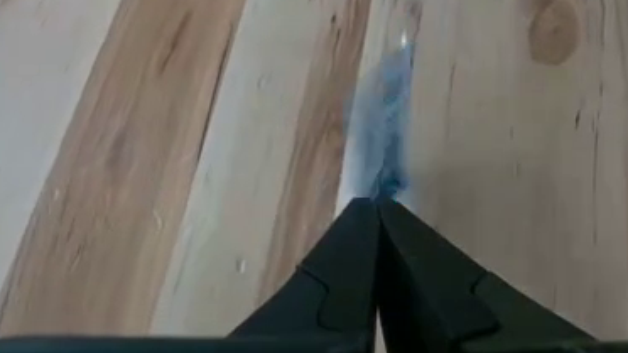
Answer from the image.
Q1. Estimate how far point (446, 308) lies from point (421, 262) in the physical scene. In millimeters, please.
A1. 13 mm.

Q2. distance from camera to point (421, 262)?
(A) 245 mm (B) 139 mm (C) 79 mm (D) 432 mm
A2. C

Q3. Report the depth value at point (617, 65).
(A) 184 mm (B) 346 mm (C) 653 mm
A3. A

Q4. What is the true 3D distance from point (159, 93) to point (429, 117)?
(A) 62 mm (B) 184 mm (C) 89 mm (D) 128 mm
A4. C

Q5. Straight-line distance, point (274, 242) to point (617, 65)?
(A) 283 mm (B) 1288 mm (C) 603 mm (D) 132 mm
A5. D

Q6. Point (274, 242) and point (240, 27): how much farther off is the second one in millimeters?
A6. 27 mm.

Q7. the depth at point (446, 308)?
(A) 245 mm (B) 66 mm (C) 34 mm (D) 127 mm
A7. B

